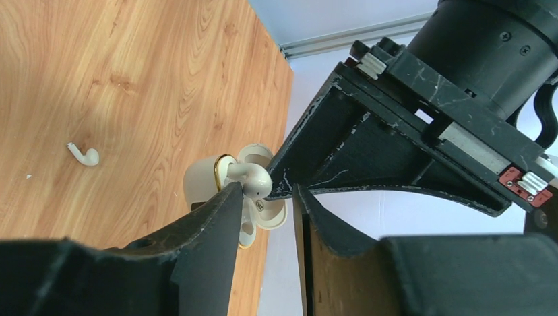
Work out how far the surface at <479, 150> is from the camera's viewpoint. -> 115 millimeters
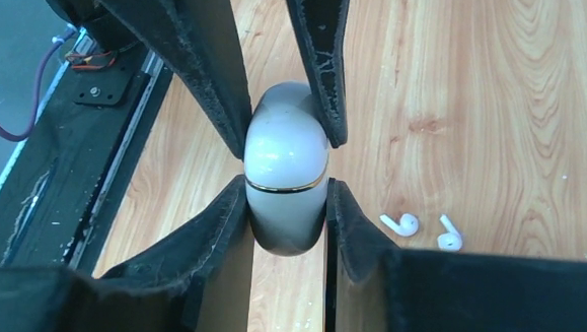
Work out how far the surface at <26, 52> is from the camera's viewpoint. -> 579 millimeters
